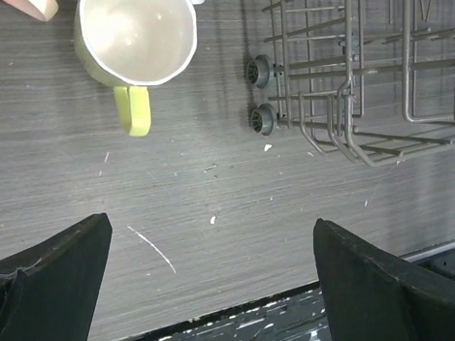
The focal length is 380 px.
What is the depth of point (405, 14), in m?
0.25
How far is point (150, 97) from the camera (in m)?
0.38
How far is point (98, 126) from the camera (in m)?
0.36
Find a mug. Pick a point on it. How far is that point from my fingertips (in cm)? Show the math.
Where the fingertips would meet: at (210, 223), depth ≈ 14.9 cm
Mug: at (135, 22), depth ≈ 33.9 cm
Forward = object depth − fingertip depth = 33.9 − 14.9 = 19.0 cm
Right of the fingertips ≈ -7.0 cm
Down from the fingertips ≈ -15.8 cm
Straight-line distance = √(forward² + right² + down²) = √(19.0² + (-7.0)² + (-15.8)²) = 25.7 cm
